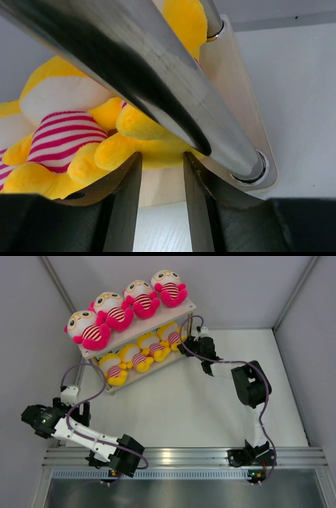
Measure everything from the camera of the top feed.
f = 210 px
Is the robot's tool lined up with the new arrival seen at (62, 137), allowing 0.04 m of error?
No
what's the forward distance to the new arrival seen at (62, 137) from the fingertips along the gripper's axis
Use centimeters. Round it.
4 cm more.
